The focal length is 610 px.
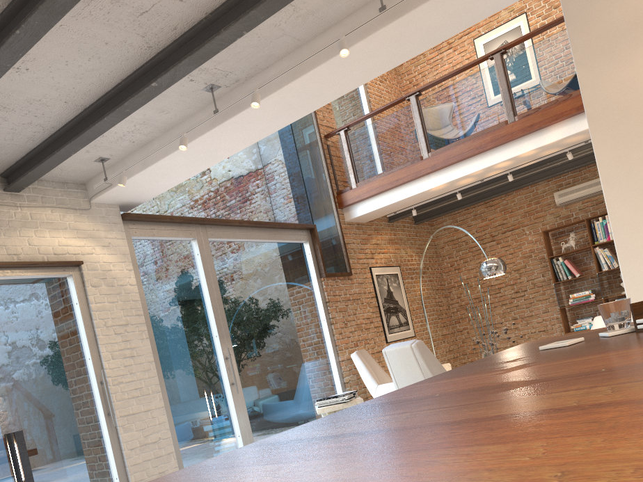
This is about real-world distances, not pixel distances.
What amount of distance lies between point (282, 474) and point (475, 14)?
12.5 ft

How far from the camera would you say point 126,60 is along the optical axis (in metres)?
3.94

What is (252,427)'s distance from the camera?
6.51 m

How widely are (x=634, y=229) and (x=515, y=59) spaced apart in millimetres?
4865

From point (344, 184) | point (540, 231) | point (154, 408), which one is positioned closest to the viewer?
point (154, 408)

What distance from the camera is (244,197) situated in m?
8.38

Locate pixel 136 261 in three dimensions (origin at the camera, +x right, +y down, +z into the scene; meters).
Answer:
(-1.79, 0.20, 5.92)

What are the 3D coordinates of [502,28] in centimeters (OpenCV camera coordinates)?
(296, -342, 1078)

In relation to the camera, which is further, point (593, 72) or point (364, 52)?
point (364, 52)

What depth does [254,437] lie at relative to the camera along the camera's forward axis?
6.48 metres

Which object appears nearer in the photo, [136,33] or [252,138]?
[136,33]

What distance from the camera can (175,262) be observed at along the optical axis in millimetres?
6392

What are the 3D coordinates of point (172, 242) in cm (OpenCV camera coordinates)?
(-155, 2, 645)

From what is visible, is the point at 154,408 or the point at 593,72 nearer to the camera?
the point at 593,72

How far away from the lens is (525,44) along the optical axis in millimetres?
10541

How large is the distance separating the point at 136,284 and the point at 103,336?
655 mm

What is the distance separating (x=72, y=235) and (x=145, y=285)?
34.3 inches

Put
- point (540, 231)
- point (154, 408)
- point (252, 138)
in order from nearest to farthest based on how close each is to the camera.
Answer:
1. point (252, 138)
2. point (154, 408)
3. point (540, 231)

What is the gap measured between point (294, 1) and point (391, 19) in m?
0.58

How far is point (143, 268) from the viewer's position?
19.8ft

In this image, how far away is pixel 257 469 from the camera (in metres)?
0.78

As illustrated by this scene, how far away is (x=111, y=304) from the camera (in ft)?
18.1

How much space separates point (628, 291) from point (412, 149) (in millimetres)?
5360
